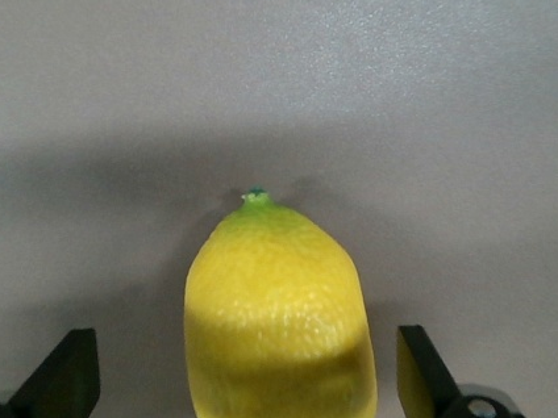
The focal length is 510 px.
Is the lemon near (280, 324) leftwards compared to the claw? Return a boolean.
false

